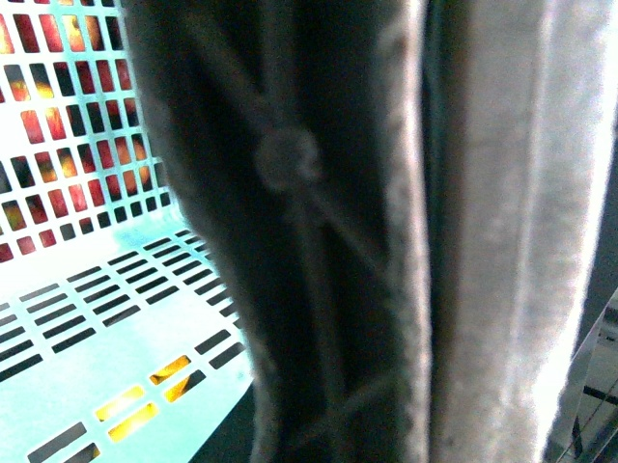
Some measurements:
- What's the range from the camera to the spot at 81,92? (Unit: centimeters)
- approximately 24.5 centimeters
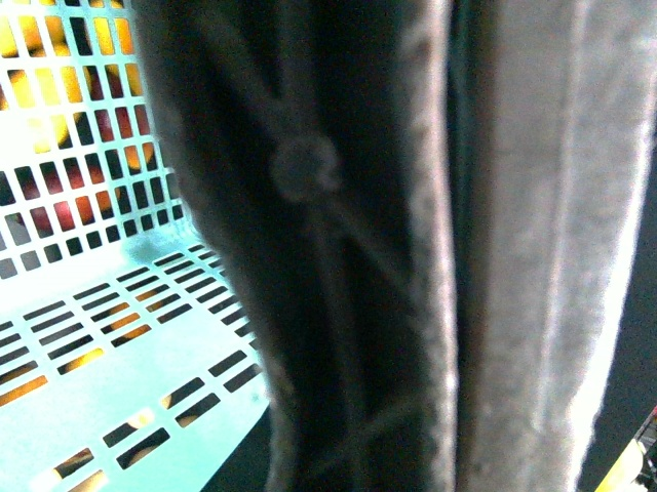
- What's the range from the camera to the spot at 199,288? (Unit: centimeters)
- approximately 27.3 centimeters
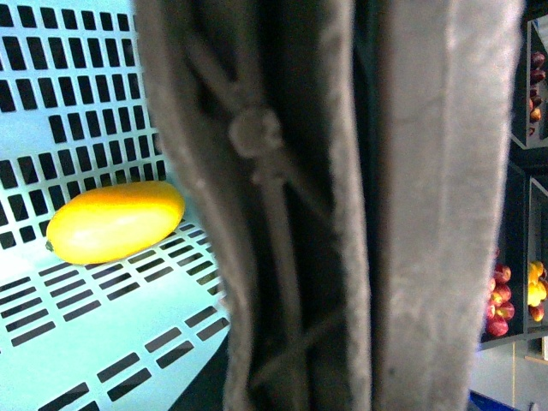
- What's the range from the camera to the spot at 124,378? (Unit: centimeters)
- approximately 17.9 centimeters
